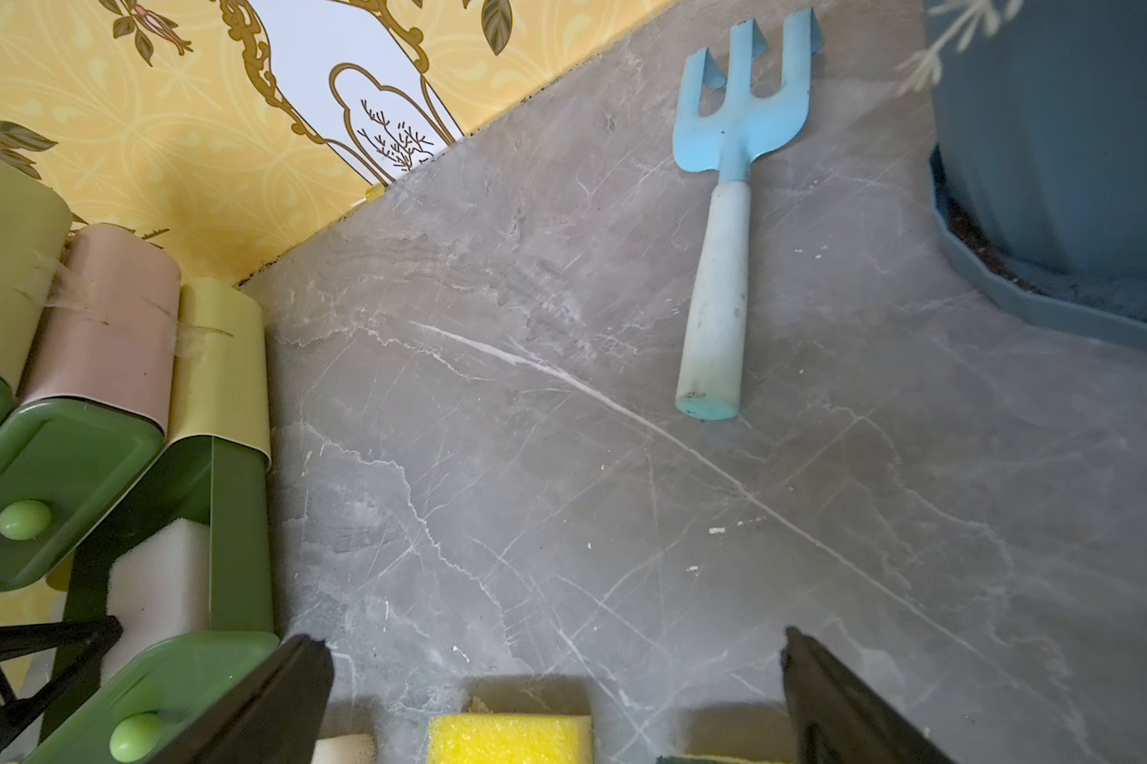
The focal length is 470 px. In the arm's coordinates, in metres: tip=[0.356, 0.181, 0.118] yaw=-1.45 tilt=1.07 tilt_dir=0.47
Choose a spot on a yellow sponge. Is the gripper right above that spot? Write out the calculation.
Yellow sponge: at (500, 760)
Spot straight below the gripper: (703, 667)
Error right in the picture ≈ -0.080 m
Error up in the picture ≈ -0.032 m
Picture right, in the arm's axes = (cos(yaw), sin(yaw)) = (cos(-1.45), sin(-1.45)) = (0.121, -0.993)
Picture up, in the arm's axes = (-sin(yaw), cos(yaw)) = (0.993, 0.121)
Move = error right × picture right + error up × picture up = -0.080 × (0.121, -0.993) + (-0.032) × (0.993, 0.121) = (-0.041, 0.076) m
Goal = tip + move = (0.356, 0.181) + (-0.041, 0.076) = (0.315, 0.257) m
Distance to move = √((-0.041)² + 0.076²) = 0.086 m
Lined up (within 0.02 m)? 0.086 ≥ 0.02, so no
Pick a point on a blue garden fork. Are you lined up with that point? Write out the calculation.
Blue garden fork: at (753, 126)
Spot straight below the gripper: (703, 667)
Error right in the picture ≈ 0.066 m
Error up in the picture ≈ 0.212 m
Picture right, in the arm's axes = (cos(yaw), sin(yaw)) = (cos(-1.45), sin(-1.45)) = (0.121, -0.993)
Picture up, in the arm's axes = (-sin(yaw), cos(yaw)) = (0.993, 0.121)
Move = error right × picture right + error up × picture up = 0.066 × (0.121, -0.993) + 0.212 × (0.993, 0.121) = (0.219, -0.040) m
Goal = tip + move = (0.356, 0.181) + (0.219, -0.040) = (0.575, 0.141) m
Distance to move = √(0.219² + (-0.040)²) = 0.223 m
Lined up (within 0.02 m)? 0.223 ≥ 0.02, so no
